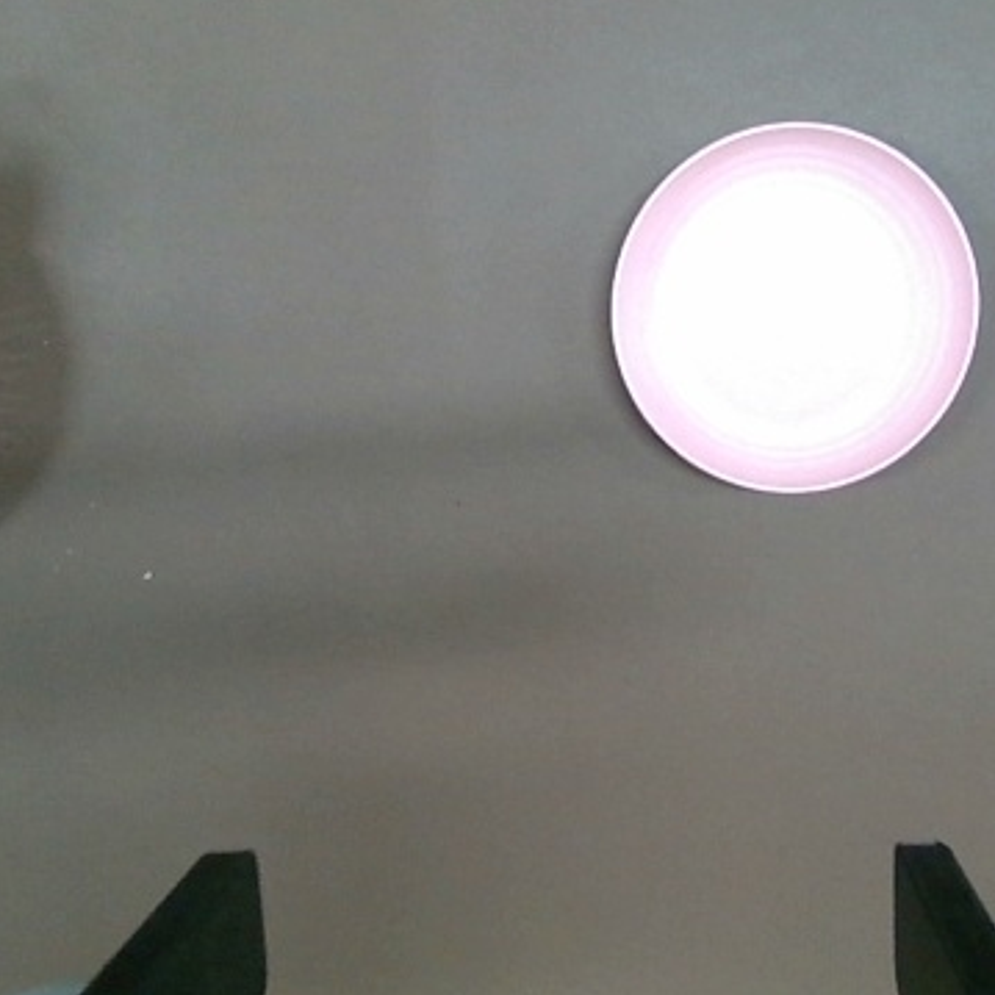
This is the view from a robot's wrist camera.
> Across, is the pink plate bigger than 110mm? Format: JSON
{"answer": true}
